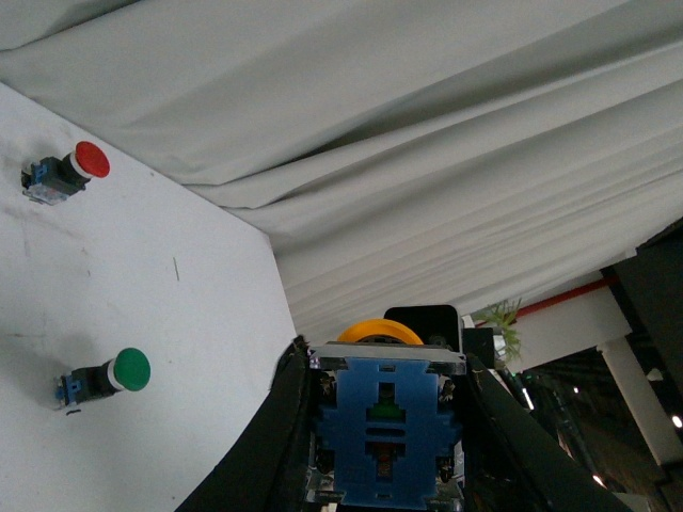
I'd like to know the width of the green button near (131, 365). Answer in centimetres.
3.0 centimetres
